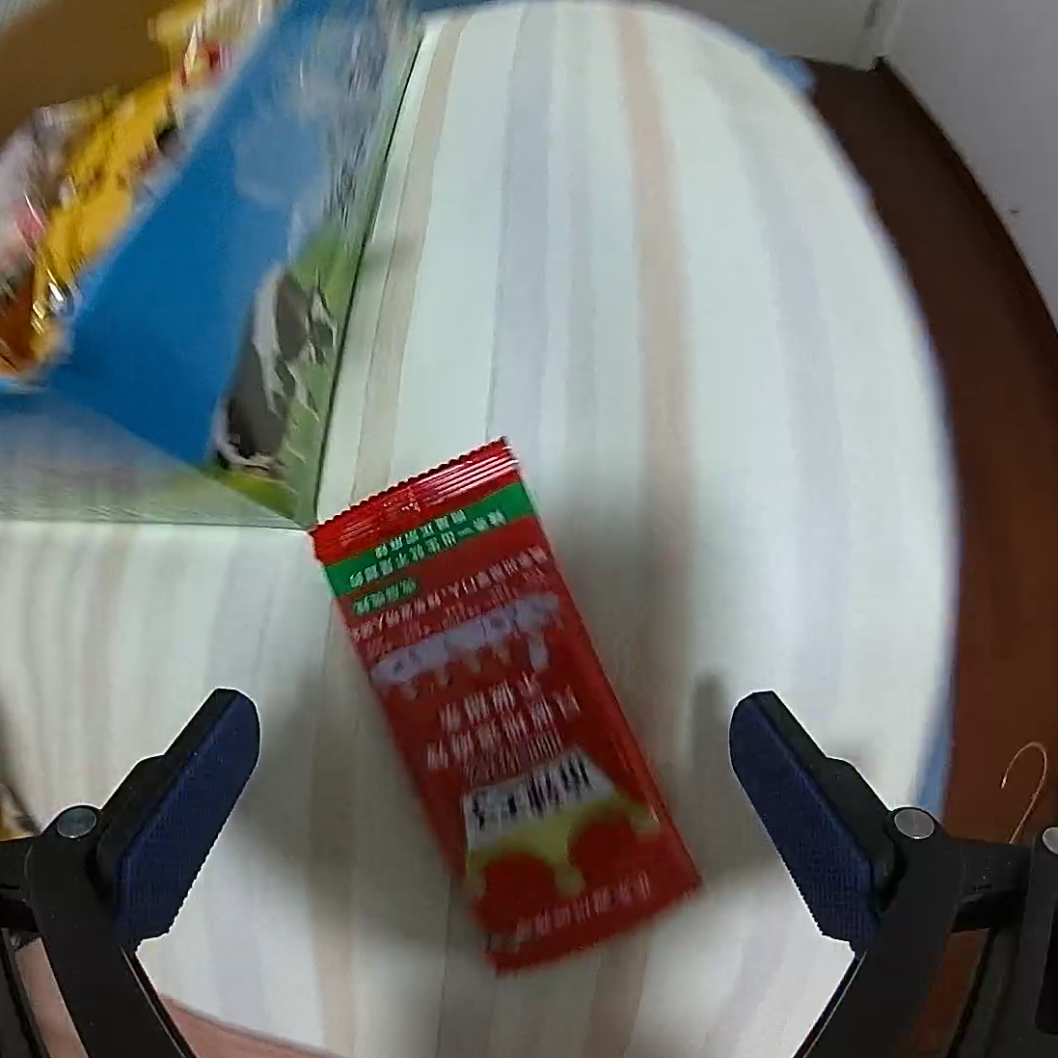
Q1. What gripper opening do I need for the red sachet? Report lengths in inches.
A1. ~2.3 in.

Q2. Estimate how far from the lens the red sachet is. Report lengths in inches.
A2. ~5.8 in.

